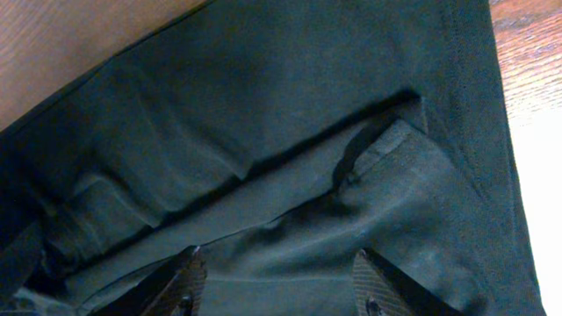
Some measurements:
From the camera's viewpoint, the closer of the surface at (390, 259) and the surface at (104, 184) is the surface at (390, 259).
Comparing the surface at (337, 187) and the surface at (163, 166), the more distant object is the surface at (163, 166).
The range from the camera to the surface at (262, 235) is 8.3 inches.
